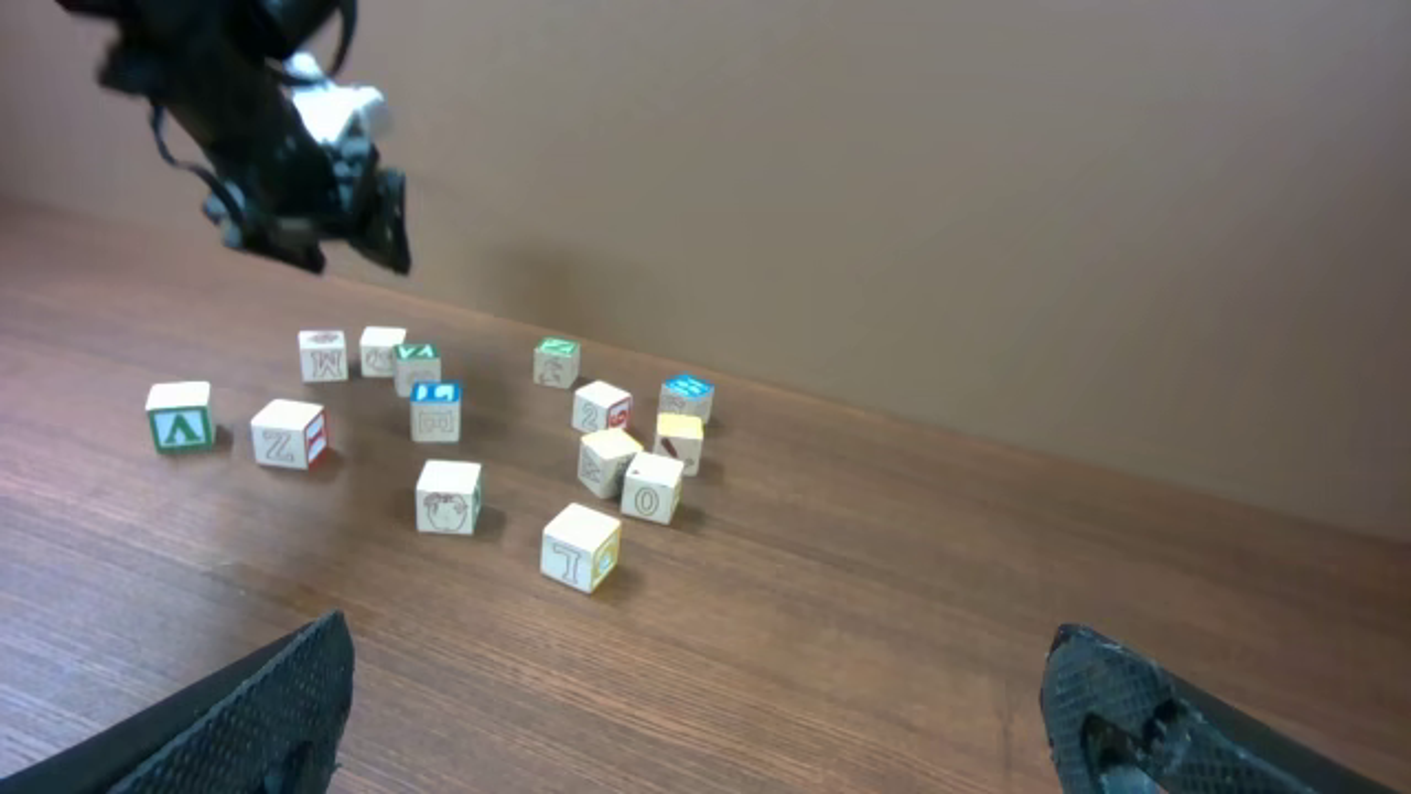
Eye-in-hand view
(1) Is the small wooden cube at column 179, row 400 neither left of the centre nor in the exact middle of the photo?
1. no
2. yes
Solution: 1.
(2) Sliding the small wooden cube at column 179, row 400 toward the cream oval-marked cube at column 576, row 554? Push it right or left, as the camera sees it?
1. left
2. right
Solution: 2.
